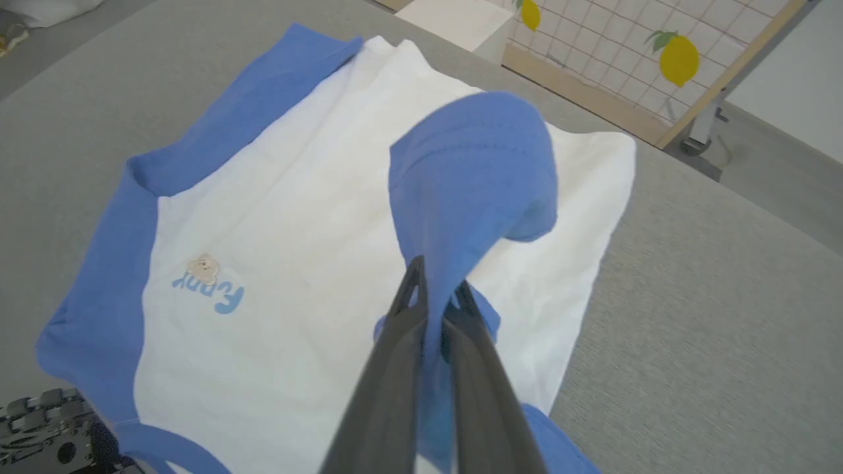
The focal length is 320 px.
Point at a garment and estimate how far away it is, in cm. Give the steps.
Position in the image: (296, 217)
Edge pixels: (95, 233), (590, 292)
Apparent size = sqrt((590 - 95)^2 + (292 - 233)^2) = 499 px
Actual size: about 39.7 cm
Depth = focal length * actual size / apparent size = 320 * 39.7 / 499 = 25.5 cm
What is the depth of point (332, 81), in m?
0.33
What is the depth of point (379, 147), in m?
0.30
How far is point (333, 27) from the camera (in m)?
0.40
